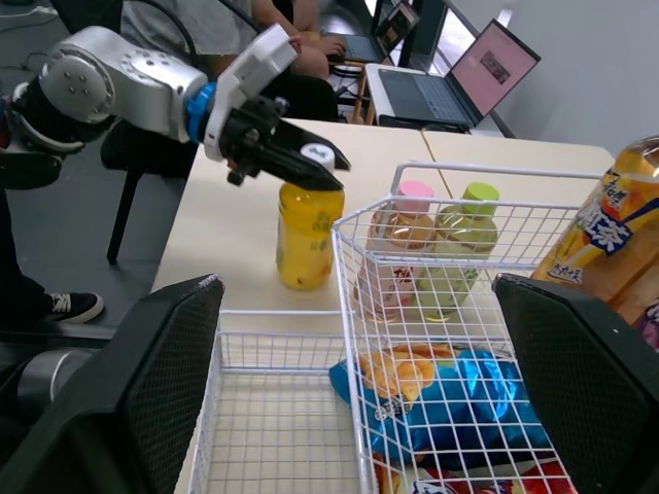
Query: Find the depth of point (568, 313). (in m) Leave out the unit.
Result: 0.074
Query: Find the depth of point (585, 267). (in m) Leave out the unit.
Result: 0.234
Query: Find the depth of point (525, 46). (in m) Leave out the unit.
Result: 1.156
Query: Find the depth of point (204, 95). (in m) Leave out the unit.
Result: 0.344
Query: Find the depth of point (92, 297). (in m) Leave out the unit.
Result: 1.262
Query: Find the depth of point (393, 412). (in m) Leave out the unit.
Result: 0.278
